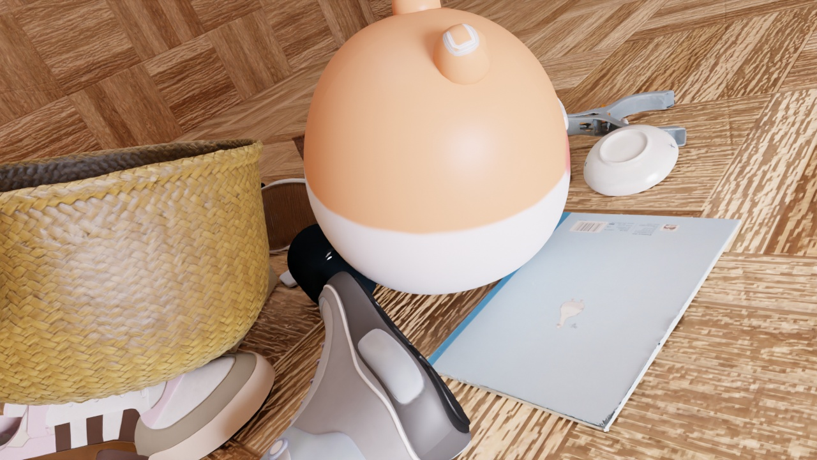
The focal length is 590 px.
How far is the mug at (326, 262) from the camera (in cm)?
67.9
